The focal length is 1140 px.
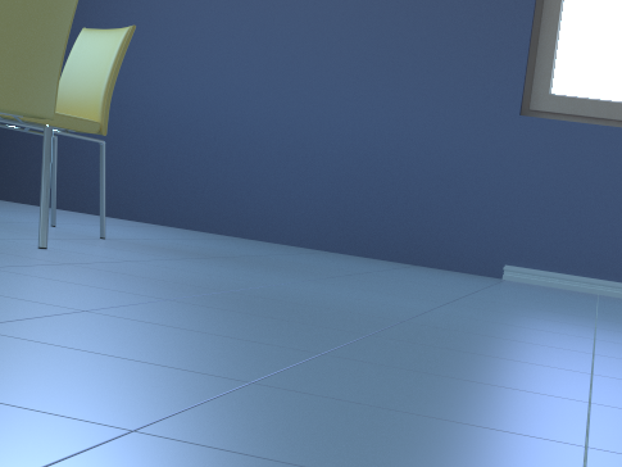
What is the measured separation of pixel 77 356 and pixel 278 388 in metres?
0.24

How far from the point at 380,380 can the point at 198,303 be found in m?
0.70

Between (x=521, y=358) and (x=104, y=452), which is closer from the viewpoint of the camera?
(x=104, y=452)

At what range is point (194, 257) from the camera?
3.45 metres

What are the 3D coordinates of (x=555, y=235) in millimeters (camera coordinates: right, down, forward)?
(1047, 6, 4881)

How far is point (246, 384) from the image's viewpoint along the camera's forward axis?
4.44ft

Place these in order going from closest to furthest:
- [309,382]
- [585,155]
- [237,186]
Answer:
1. [309,382]
2. [585,155]
3. [237,186]

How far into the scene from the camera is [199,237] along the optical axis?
4685 mm

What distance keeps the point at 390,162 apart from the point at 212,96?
2.95 ft

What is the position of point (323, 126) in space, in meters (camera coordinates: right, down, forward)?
(0.06, -0.49, 5.13)

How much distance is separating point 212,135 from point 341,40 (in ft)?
2.45

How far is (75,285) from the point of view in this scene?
85.0 inches

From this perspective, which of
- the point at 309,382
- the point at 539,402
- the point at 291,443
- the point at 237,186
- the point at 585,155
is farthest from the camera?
the point at 237,186

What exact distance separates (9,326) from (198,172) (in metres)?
3.78

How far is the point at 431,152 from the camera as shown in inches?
197

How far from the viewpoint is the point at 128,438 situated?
0.99 m

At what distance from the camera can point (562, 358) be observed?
2.13m

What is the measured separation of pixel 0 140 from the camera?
554 centimetres

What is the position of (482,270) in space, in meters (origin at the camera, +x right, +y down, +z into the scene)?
(0.74, 0.16, 4.96)

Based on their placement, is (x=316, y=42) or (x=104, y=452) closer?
(x=104, y=452)

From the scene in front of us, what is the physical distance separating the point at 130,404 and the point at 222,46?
426 centimetres

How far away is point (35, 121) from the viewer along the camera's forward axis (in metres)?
3.46

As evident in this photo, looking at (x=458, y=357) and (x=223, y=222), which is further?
(x=223, y=222)
